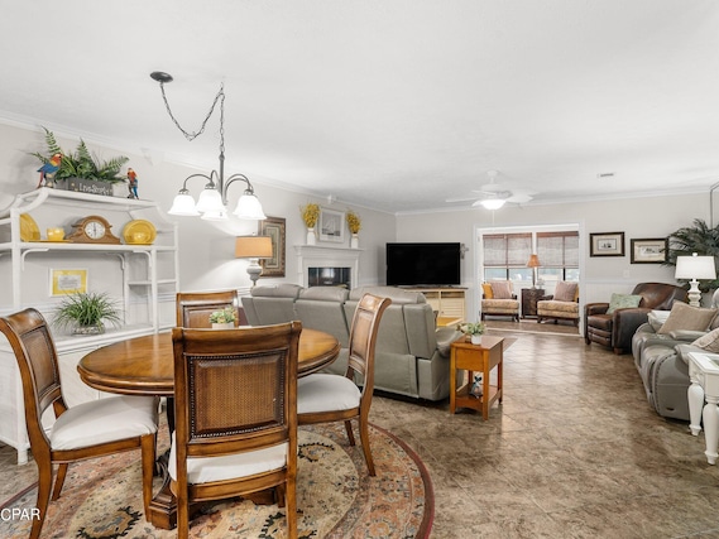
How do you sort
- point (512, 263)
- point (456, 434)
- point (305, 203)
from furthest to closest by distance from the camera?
point (512, 263)
point (305, 203)
point (456, 434)

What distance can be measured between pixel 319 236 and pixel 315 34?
4.26m

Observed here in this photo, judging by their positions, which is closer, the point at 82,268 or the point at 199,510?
the point at 199,510

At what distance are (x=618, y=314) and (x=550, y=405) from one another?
8.74ft

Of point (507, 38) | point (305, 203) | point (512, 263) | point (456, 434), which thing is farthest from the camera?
point (512, 263)

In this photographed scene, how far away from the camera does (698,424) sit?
292 cm

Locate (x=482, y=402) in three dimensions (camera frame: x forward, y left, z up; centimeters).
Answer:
(335, -99, -107)

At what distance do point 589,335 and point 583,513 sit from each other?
186 inches

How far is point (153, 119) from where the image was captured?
3062 mm

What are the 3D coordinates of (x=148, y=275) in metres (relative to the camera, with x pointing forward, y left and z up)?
(3.77, 1.94, -0.06)

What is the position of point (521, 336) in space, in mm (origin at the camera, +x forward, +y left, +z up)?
(7209, -2805, -1166)

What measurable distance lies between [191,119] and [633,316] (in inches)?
223

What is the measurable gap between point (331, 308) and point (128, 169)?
2201 millimetres

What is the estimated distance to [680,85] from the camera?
8.45ft

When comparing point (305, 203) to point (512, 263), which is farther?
point (512, 263)

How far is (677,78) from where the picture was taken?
8.19ft

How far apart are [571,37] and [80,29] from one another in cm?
234

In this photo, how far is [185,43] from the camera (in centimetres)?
203

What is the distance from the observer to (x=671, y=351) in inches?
132

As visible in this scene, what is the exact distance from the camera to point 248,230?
4962 millimetres

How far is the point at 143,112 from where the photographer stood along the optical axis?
9.64 ft

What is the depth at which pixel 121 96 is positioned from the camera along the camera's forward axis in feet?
8.71

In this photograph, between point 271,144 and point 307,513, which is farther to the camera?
point 271,144
